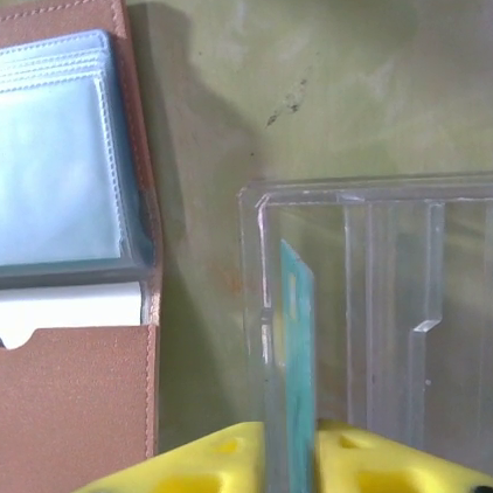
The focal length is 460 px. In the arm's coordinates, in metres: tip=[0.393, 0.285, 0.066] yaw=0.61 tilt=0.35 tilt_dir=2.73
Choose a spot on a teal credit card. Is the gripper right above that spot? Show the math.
Teal credit card: pixel (306, 421)
Going straight down, the gripper lands at: (317, 358)
Gap right in the image ~ 0.005 m (measured in the arm's xy plane; from this camera angle, the point appears left of the landing spot)
Gap up in the image ~ 0.010 m (measured in the arm's xy plane; from this camera angle, the point appears below the landing spot)
Image right, in the arm's axes = (cos(yaw), sin(yaw)) = (cos(0.61), sin(0.61)) = (0.820, 0.573)
Image up, in the arm's axes = (-sin(yaw), cos(yaw)) = (-0.573, 0.820)
Move = gap right * image right + gap up * image up = 0.005 * (0.820, 0.573) + 0.010 * (-0.573, 0.820) = (-0.002, 0.011) m
New position = tip + move = (0.393, 0.285) + (-0.002, 0.011) = (0.391, 0.296) m
Distance to move = sqrt((-0.002)**2 + 0.011**2) = 0.011 m
Lined up (within 0.02 m)? 0.011 < 0.02, so yes
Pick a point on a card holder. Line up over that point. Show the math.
Card holder: pixel (11, 429)
Going straight down, the gripper lands at: (317, 358)
Gap right in the image ~ -0.099 m
Gap up in the image ~ -0.023 m
Image right, in the arm's axes = (cos(yaw), sin(yaw)) = (cos(0.61), sin(0.61)) = (0.820, 0.573)
Image up, in the arm's axes = (-sin(yaw), cos(yaw)) = (-0.573, 0.820)
Move = gap right * image right + gap up * image up = -0.099 * (0.820, 0.573) + (-0.023) * (-0.573, 0.820) = (-0.068, -0.076) m
New position = tip + move = (0.393, 0.285) + (-0.068, -0.076) = (0.325, 0.209) m
Distance to move = sqrt((-0.068)**2 + (-0.076)**2) = 0.102 m
Already lined up (within 0.02 m)? 0.102 >= 0.02, so no
